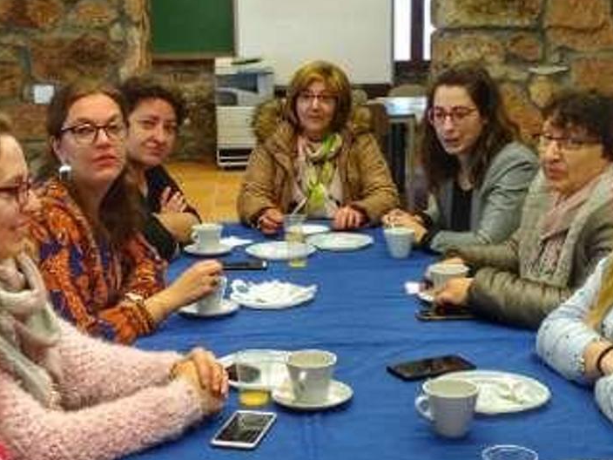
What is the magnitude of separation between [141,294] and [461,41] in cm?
249

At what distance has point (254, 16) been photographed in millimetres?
9572

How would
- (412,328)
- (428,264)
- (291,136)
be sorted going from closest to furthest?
(412,328), (428,264), (291,136)

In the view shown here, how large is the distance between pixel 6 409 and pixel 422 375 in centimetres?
77

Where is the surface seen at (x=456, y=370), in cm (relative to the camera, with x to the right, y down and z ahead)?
(30, 28, 201)

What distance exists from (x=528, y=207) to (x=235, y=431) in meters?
1.50

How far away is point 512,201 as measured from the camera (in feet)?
10.7

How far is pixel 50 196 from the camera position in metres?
2.38

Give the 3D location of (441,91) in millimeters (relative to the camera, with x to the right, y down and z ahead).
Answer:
(464, -476, 3496)

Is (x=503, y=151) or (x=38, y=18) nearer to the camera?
(x=503, y=151)

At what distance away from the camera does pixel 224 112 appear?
9.40 meters

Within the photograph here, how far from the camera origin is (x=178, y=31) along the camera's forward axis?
31.5 ft

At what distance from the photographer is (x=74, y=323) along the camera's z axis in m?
2.23

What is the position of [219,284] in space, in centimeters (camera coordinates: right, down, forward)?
(-21, 13, 251)

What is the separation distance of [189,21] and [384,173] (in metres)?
6.06

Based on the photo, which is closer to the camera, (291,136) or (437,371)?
(437,371)

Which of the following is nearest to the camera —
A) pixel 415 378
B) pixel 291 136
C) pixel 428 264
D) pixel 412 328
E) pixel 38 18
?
pixel 415 378

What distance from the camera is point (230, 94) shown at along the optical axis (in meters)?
9.46

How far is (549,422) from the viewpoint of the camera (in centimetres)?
175

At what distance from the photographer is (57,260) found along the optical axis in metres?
2.29

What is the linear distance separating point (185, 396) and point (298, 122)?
2335 millimetres

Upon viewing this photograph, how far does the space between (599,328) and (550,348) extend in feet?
0.37
